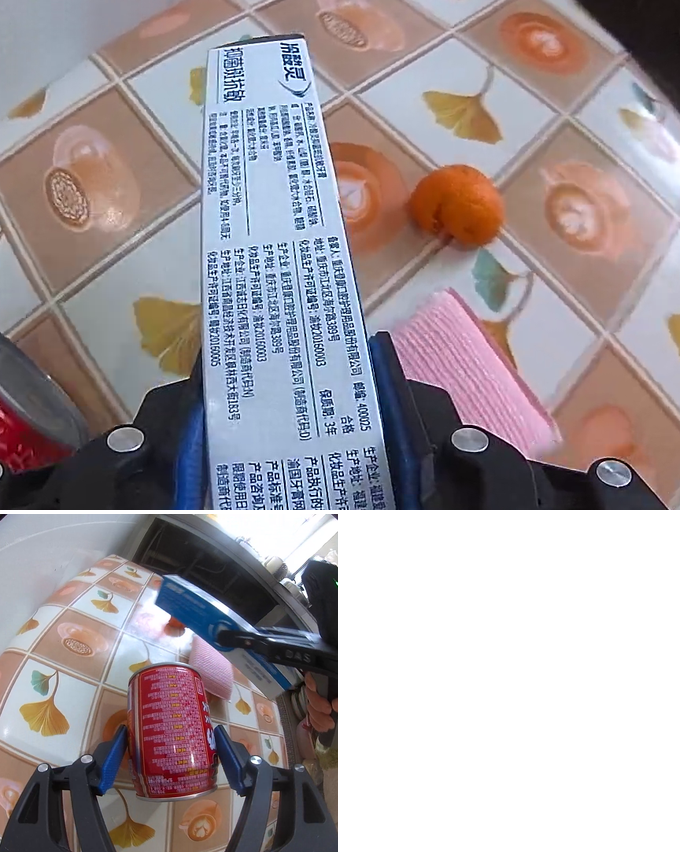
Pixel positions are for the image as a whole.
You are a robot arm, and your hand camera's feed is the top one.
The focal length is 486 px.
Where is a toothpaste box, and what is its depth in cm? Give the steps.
Position in the image: (283, 328)
Edges: (206, 408), (374, 382)
Size in pixels = √((374 − 206)² + (408 − 382)²) = 170 px
Physical size ≈ 3.2 cm
Depth = focal length × physical size / size in pixels = 486 × 3.2 / 170 = 9.1 cm
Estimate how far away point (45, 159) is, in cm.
24.2
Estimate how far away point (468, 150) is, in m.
0.25
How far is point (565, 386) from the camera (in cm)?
19.5
